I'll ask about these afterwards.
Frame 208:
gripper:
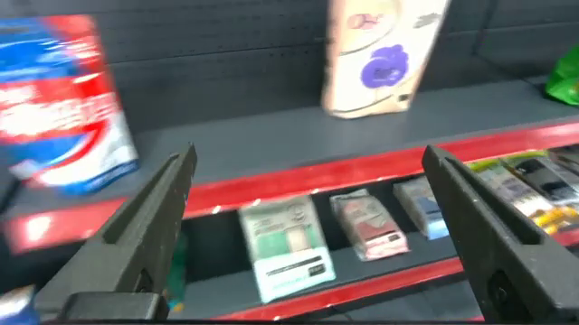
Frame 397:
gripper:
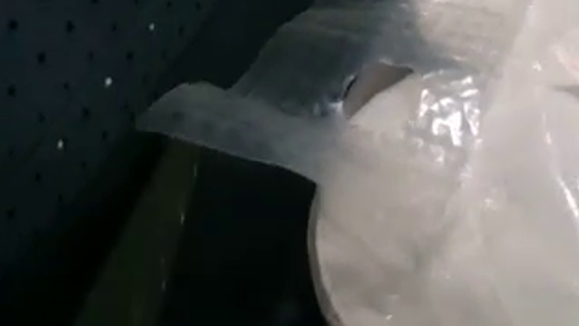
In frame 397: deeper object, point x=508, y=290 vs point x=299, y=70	Point x=299, y=70.
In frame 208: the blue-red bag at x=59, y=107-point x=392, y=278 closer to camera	The blue-red bag at x=59, y=107.
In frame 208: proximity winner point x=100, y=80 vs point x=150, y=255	Point x=150, y=255.
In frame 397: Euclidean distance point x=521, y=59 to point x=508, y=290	6.0 centimeters.
